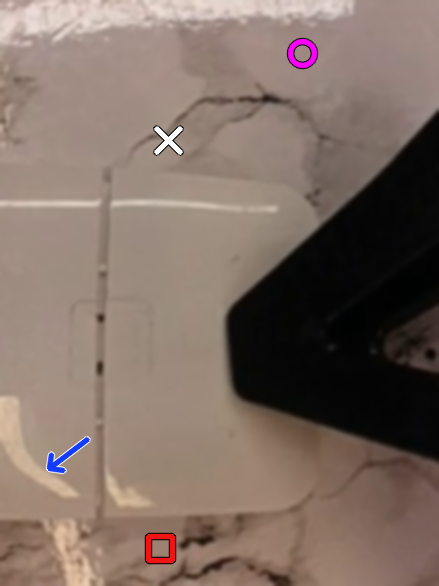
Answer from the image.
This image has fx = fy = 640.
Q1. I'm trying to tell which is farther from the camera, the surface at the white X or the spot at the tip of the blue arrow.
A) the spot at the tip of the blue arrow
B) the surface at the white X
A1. B) the surface at the white X

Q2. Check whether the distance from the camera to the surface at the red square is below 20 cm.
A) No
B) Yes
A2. B) Yes

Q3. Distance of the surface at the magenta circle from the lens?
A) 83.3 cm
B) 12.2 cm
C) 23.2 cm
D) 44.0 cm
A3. B) 12.2 cm

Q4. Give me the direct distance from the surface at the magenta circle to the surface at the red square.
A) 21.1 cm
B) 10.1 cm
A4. B) 10.1 cm

